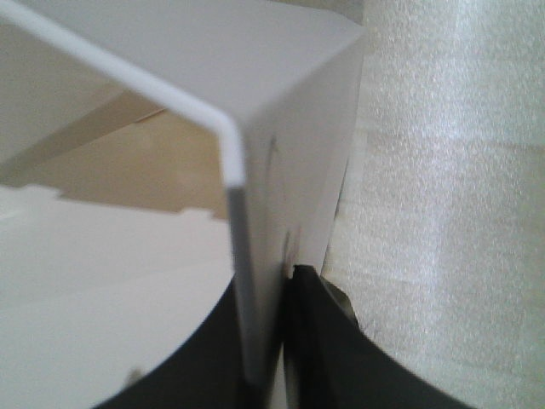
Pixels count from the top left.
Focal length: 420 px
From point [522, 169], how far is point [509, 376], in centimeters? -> Approximately 34.2 cm.
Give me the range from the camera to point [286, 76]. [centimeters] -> Approximately 9.2 cm.
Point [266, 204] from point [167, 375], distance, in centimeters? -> Approximately 3.5 cm.
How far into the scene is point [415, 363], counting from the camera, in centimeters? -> Approximately 74.6 cm.
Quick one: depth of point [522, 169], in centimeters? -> Approximately 67.8 cm.
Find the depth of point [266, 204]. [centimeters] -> Approximately 8.3 cm.
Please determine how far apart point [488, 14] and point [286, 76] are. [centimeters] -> Approximately 71.9 cm.
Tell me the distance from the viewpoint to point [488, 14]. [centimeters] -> Approximately 67.5 cm.
